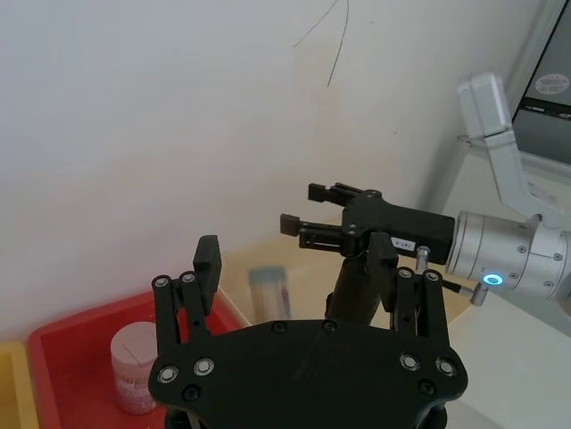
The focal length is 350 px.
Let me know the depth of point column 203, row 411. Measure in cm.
9.2
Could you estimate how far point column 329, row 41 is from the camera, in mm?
443
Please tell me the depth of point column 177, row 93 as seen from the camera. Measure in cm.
34.4
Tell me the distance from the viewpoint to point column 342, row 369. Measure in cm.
10.2
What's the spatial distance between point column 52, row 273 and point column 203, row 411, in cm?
30.8
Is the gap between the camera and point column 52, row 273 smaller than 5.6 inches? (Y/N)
N.
